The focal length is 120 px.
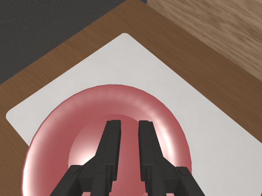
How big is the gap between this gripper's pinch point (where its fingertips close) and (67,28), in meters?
1.431

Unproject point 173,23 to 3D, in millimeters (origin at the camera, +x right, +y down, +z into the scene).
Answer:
(128, -224, 371)

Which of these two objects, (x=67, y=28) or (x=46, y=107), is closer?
(x=46, y=107)

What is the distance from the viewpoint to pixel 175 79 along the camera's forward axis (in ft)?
0.988

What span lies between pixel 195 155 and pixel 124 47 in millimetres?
292

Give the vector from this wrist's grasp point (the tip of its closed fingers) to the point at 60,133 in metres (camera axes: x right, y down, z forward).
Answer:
(-0.120, 0.035, 0.102)

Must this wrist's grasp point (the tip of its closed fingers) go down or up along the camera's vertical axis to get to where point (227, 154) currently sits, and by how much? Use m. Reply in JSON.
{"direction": "down", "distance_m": 0.088}

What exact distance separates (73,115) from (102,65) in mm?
129

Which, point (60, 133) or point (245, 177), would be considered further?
point (245, 177)

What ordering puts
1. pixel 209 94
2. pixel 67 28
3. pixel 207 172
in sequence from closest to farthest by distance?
pixel 207 172, pixel 209 94, pixel 67 28

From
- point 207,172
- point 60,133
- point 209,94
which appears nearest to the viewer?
point 60,133

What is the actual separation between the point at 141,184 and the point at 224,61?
0.372 m

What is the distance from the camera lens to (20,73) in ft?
0.840

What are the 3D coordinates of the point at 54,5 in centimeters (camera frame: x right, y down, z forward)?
(-79.0, -95.5, 128.2)

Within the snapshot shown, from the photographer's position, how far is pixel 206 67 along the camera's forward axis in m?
0.328

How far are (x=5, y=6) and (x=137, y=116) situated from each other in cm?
179.8

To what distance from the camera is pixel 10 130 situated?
21.8 centimetres

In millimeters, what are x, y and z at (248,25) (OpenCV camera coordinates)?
(348, -216, 368)

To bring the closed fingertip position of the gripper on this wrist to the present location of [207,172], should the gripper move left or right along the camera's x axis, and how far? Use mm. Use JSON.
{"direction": "right", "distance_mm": 146}

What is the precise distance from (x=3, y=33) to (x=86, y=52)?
1.365m

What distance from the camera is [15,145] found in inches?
8.32

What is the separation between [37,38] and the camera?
44.01 inches

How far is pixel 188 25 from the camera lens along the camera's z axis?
1.546 feet

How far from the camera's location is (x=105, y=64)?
0.290 metres

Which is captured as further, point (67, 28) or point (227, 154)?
point (67, 28)

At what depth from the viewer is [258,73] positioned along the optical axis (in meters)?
0.441

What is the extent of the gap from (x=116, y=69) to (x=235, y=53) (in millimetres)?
443
